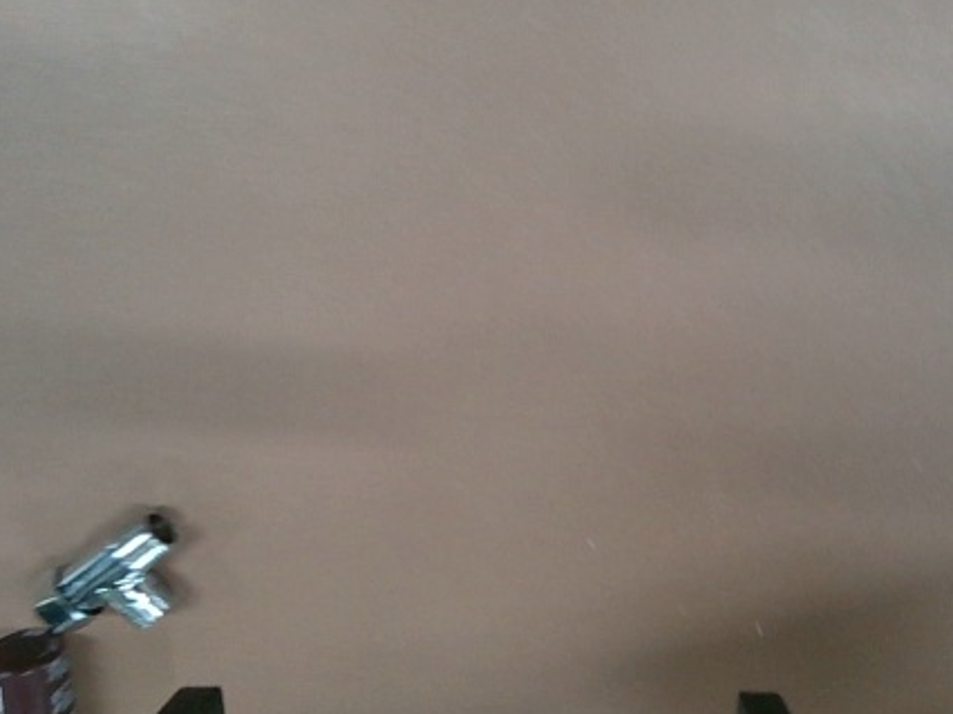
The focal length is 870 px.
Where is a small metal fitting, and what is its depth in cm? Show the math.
Location: (112, 578)
Edges: (96, 554), (143, 628)
Size in pixels = sqrt((143 - 96)**2 + (628 - 554)**2) = 88 px
Actual size ~ 3.6 cm
Depth = focal length * actual size / size in pixels = 870 * 3.6 / 88 = 35.6 cm
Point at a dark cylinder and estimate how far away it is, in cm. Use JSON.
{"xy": [27, 668], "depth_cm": 34.5}
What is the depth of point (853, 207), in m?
0.312
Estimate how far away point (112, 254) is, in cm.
30.9
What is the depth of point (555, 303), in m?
0.321
